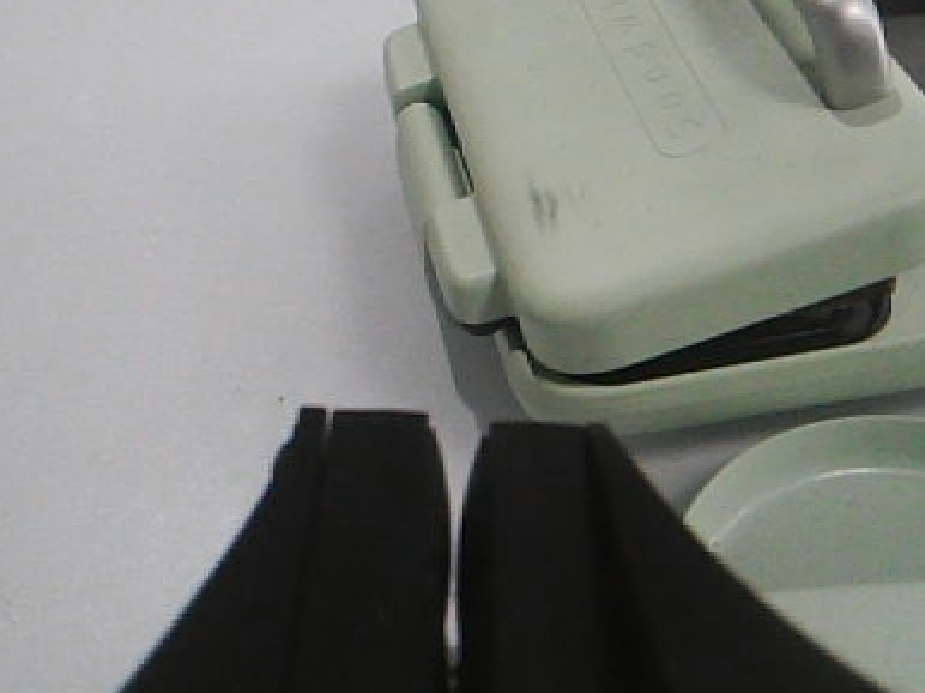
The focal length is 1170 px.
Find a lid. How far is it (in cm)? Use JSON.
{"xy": [696, 154], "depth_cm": 42.4}
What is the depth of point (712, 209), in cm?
40.5
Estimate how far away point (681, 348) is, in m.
0.425
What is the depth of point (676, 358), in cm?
42.3
